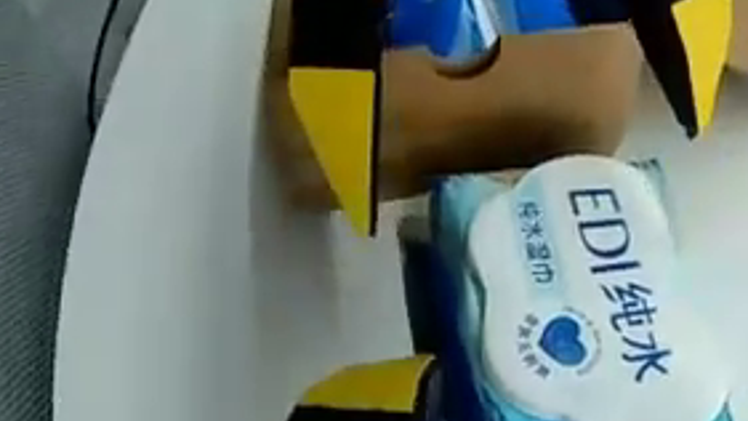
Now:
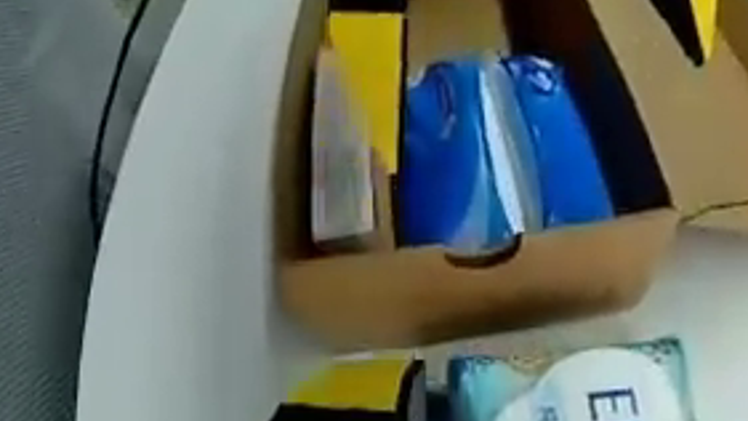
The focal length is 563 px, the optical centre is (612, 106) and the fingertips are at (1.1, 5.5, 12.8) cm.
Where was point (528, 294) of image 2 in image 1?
[509, 112]
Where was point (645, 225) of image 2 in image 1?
[616, 33]
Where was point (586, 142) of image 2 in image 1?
out of view
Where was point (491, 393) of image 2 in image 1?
[471, 194]
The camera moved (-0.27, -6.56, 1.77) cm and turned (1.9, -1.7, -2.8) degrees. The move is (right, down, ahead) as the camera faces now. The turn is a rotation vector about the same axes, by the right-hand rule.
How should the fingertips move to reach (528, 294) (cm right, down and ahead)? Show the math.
Match in image 1: (509, 112)
Lens distortion: small
Without the rotation = (509, 112) rotated by (-1.9, 1.7, 2.8) degrees = (525, 126)
Shift in y = 126 - 294 = -168 px
Pixels from centre = 126 - 106 = 20 px
Depth = (focal length * move down - pixels from centre * move ahead) / shift = (563 * (-6.56) - 20 * 1.77) / (-168) = (-3693.28 - 35.4) / (-168) = -3728.68 / (-168) = 22.2 cm
Right of the camera: about -3.5 cm
Down from the camera: about 7.8 cm
From the fingertips = (right, down, depth) - fingertips = (-3.5, 7.8, 22.2) - (1.1, 5.5, 12.8) = (-4.6, 2.3, 9.4) cm
Between the fingers? no
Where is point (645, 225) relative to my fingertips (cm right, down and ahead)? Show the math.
Match in image 1: (616, 33)
Lens distortion: small
Without the rotation = (616, 33) rotated by (-1.9, 1.7, 2.8) degrees = (636, 53)
Shift in y = 53 - 225 = -172 px
Pixels from centre = 53 - 106 = -53 px
Depth = (focal length * move down - pixels from centre * move ahead) / shift = (563 * (-6.56) - (-53) * 1.77) / (-172) = (-3693.28 - (-93.81)) / (-172) = -3599.47 / (-172) = 20.9 cm
Right of the camera = (x - centre x) * depth / focal length = (645 - 612) * 20.9 / 563 = 1.2 cm
Down from the camera = (y - centre y) * depth / focal length = (225 - 106) * 20.9 / 563 = 4.4 cm
From the fingertips = (right, down, depth) - fingertips = (1.2, 4.4, 20.9) - (1.1, 5.5, 12.8) = (0.1, -1.1, 8.1) cm
Between the fingers? no
